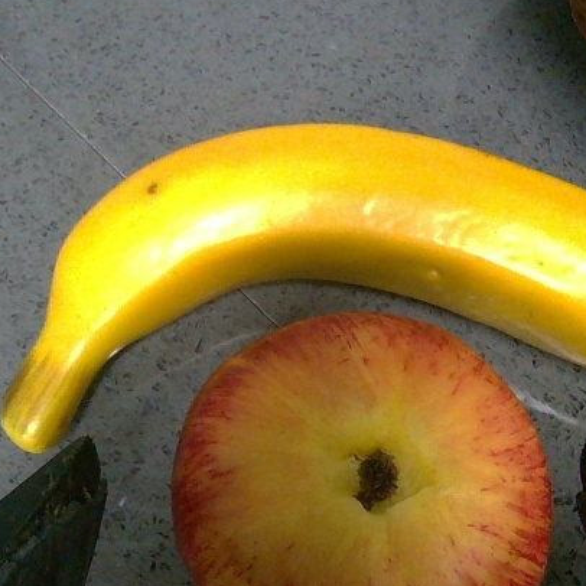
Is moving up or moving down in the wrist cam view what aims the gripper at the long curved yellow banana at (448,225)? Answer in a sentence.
In the camera picture, the jaws need to travel toward the long curved yellow banana at (448,225) by going up.
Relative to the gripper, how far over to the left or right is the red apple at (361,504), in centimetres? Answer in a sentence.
The lateral shift required before the jaws line up with the red apple at (361,504) is 0.4 centimetres right.
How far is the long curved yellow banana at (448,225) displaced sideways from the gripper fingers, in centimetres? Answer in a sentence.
The sideways correction needed to align the end effector with the long curved yellow banana at (448,225) is 3.1 centimetres right.
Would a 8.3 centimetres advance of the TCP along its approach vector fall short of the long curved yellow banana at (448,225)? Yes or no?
No
